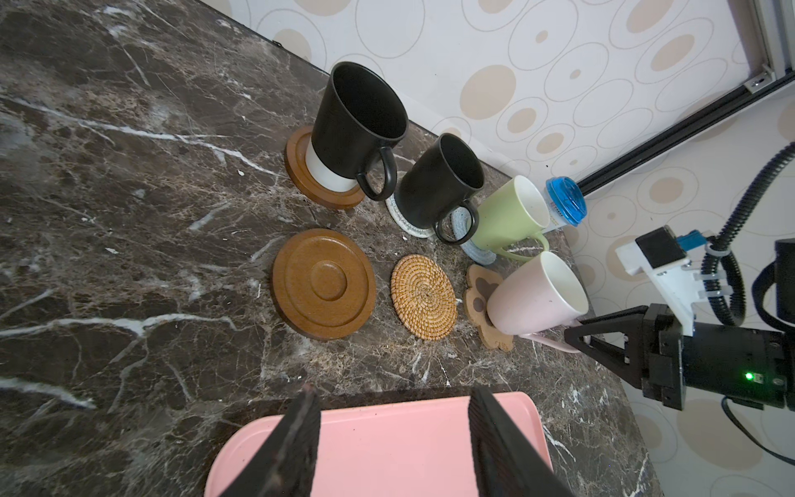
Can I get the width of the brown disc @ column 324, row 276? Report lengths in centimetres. The brown disc @ column 324, row 276 is roughly 10.6 centimetres across.
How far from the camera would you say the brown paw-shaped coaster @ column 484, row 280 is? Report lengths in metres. The distance from the camera to the brown paw-shaped coaster @ column 484, row 280 is 0.441 metres.
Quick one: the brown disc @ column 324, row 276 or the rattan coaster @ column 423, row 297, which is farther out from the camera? Given the rattan coaster @ column 423, row 297 and the brown disc @ column 324, row 276, the farther one from the lens is the rattan coaster.
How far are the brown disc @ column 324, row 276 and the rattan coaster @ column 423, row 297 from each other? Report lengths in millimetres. In the real scene, the brown disc @ column 324, row 276 and the rattan coaster @ column 423, row 297 are separated by 132 millimetres, point to point.
